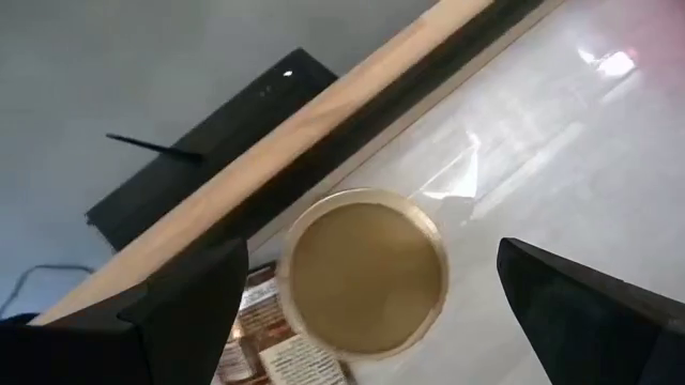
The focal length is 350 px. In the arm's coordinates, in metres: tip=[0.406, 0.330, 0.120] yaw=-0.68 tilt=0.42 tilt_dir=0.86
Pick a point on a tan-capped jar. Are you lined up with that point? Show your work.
Tan-capped jar: at (364, 272)
Spot straight below the gripper: (374, 253)
Gap right in the picture ~ -0.004 m
Gap up in the picture ~ -0.007 m
Picture right, in the arm's axes = (cos(yaw), sin(yaw)) = (cos(-0.68), sin(-0.68)) = (0.778, -0.629)
Picture up, in the arm's axes = (-sin(yaw), cos(yaw)) = (0.629, 0.778)
Move = gap right * picture right + gap up * picture up = -0.004 * (0.778, -0.629) + (-0.007) * (0.629, 0.778) = (-0.008, -0.003) m
Goal = tip + move = (0.406, 0.330) + (-0.008, -0.003) = (0.398, 0.327) m
Length of the move = sqrt((-0.008)**2 + (-0.003)**2) = 0.009 m
Lined up (within 0.02 m)? 0.009 < 0.02, so yes
